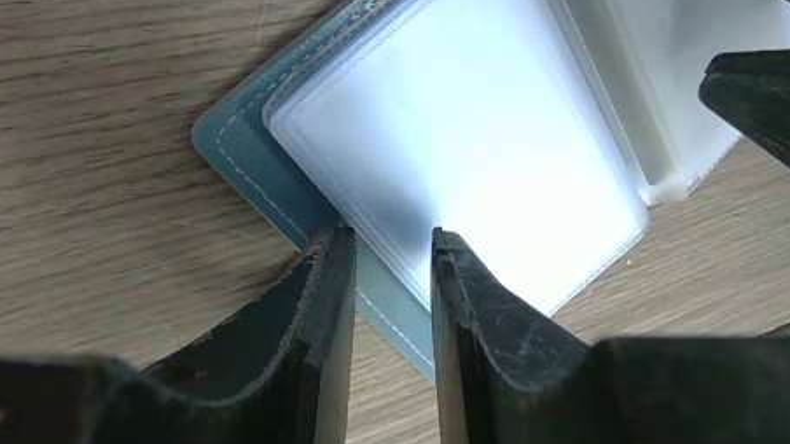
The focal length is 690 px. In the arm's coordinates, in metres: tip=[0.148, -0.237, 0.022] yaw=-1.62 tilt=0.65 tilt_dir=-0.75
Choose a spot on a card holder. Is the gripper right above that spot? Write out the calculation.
Card holder: pixel (498, 97)
Spot straight below the gripper: (389, 244)
Gap right in the picture ≈ 0.026 m
Gap up in the picture ≈ 0.030 m
Picture right, in the arm's axes = (cos(yaw), sin(yaw)) = (cos(-1.62), sin(-1.62)) = (-0.049, -0.999)
Picture up, in the arm's axes = (-sin(yaw), cos(yaw)) = (0.999, -0.049)
Move = gap right * picture right + gap up * picture up = 0.026 * (-0.049, -0.999) + 0.030 * (0.999, -0.049) = (0.029, -0.027) m
Goal = tip + move = (0.148, -0.237) + (0.029, -0.027) = (0.177, -0.264) m
Length of the move = sqrt(0.029^2 + (-0.027)^2) = 0.040 m
Lined up (within 0.02 m)? 0.040 >= 0.02, so no
